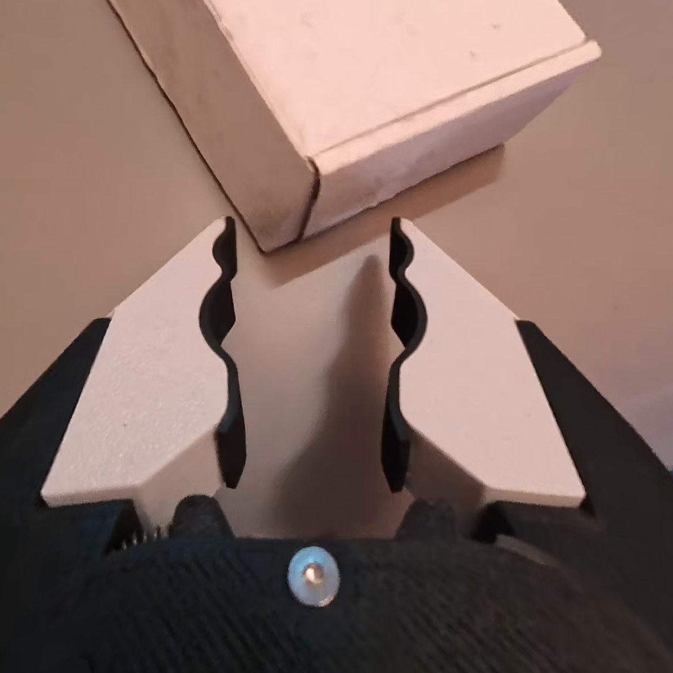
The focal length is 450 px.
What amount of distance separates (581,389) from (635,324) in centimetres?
12.8

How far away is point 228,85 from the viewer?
0.397 ft

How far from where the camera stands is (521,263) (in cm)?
17.9

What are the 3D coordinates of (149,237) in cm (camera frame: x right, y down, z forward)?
(-6.6, -3.6, 15.2)

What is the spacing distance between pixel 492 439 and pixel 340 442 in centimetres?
8.8

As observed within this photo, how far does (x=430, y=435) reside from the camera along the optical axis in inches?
2.88

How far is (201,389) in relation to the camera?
7.8cm

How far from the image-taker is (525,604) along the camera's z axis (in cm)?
5.4

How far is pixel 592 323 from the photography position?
181 mm

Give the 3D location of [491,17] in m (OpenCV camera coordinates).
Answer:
(0.048, -0.100, 0.128)

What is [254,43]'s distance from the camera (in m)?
0.111

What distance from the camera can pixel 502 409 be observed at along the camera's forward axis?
7.8 centimetres

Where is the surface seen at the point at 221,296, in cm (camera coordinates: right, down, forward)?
(-2.6, -1.0, 10.2)

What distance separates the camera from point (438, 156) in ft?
0.481
